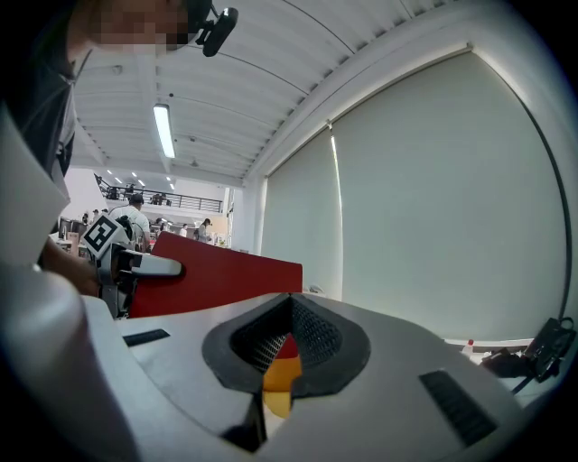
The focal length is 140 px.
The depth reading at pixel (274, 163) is 233 cm.
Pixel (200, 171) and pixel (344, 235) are 353 cm apart.
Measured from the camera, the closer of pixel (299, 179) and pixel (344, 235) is pixel (344, 235).
